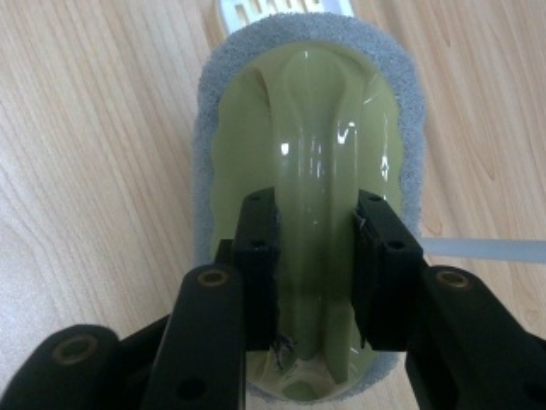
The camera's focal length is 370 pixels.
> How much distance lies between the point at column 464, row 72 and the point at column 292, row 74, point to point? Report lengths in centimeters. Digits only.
21.8
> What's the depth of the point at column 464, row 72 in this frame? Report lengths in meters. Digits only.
0.258
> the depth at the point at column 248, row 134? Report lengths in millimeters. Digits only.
99
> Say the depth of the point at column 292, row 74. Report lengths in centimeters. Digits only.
9.3
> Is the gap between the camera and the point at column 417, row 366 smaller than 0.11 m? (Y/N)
Y.
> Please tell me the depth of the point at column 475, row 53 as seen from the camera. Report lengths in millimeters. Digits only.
263
